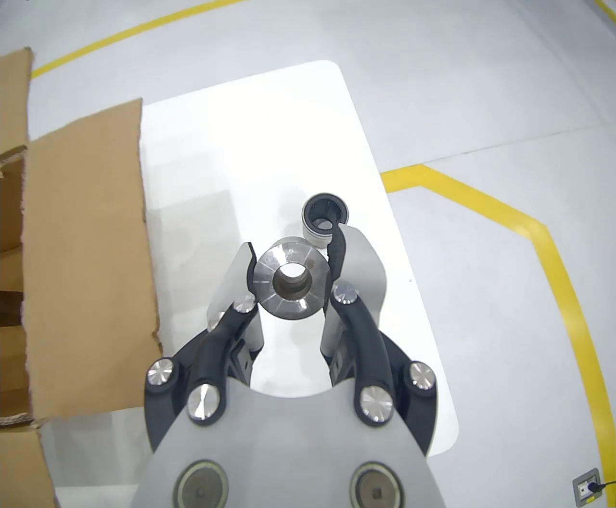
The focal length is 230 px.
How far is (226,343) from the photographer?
0.07 metres

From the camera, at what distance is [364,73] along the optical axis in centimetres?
110.9

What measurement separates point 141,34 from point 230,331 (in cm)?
209.8

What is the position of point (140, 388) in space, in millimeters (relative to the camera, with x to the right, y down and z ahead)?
(-93, 84, 129)

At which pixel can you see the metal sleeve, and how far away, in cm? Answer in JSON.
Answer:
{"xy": [263, 284], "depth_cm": 10.3}

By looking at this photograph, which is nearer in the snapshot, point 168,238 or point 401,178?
point 168,238

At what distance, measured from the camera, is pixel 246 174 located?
0.35 m

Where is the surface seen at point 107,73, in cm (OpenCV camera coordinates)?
(-115.3, -103.9, 128.2)

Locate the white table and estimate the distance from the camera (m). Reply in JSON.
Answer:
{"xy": [270, 159], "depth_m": 0.347}

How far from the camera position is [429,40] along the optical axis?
1.13 meters

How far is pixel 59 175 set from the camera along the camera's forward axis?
172 millimetres

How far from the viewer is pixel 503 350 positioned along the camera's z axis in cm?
77.5

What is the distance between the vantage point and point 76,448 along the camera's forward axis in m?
0.28

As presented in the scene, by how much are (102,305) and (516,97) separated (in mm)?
1671

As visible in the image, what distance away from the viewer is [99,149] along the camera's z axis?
170 millimetres

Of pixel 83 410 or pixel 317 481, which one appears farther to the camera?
pixel 83 410

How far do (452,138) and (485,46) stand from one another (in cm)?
68.8

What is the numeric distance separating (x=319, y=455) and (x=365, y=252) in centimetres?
6.7

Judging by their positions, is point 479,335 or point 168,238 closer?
point 168,238
